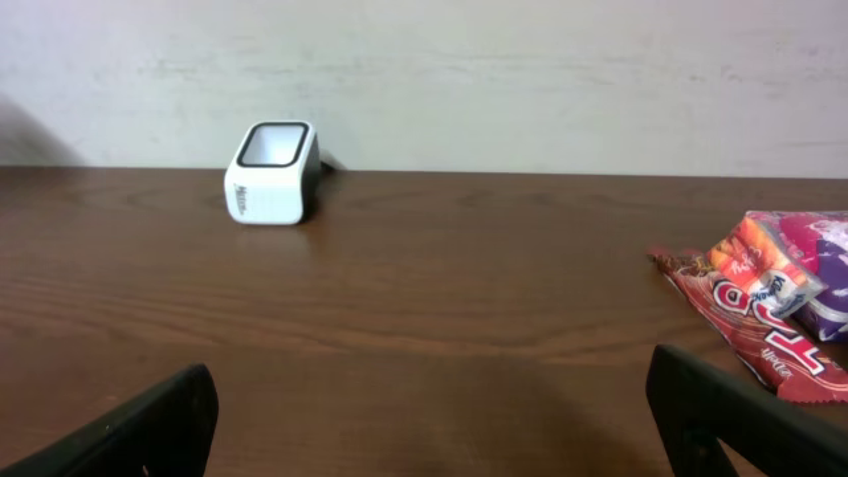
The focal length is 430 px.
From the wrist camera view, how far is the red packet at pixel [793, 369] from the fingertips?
30.7cm
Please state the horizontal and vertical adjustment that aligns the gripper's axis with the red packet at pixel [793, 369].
24.1cm to the right, then 12.2cm down
